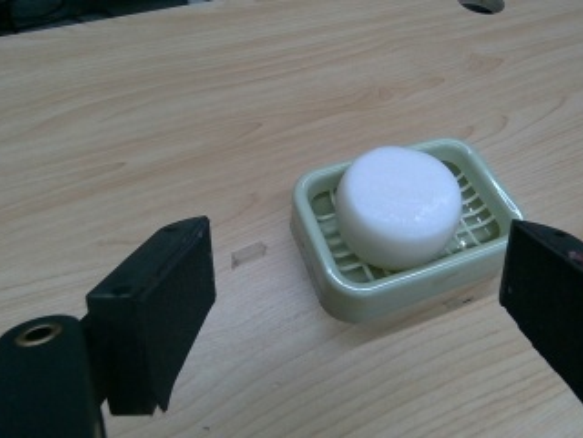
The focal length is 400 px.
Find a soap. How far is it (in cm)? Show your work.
Location: (399, 207)
Edge pixels: (336, 208), (461, 208)
Apparent size = 461 - 336 = 125 px
Actual size ≈ 6.4 cm
Depth = focal length × actual size / apparent size = 400 × 6.4 / 125 = 20.5 cm
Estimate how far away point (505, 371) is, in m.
0.209
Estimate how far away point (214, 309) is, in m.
0.217
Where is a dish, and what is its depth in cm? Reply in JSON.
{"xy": [361, 296], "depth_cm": 19.4}
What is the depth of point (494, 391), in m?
0.203
